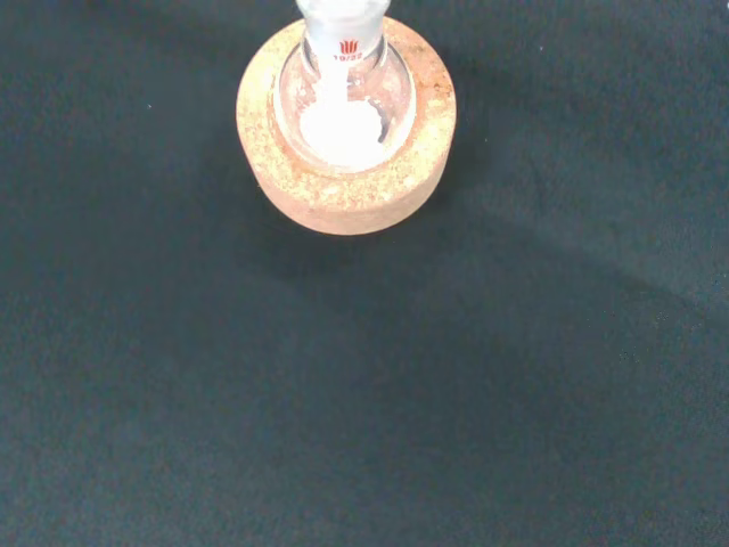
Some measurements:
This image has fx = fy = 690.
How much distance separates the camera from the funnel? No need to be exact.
not found

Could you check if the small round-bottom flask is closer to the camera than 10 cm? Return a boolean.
false

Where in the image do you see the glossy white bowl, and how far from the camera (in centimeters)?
glossy white bowl not found

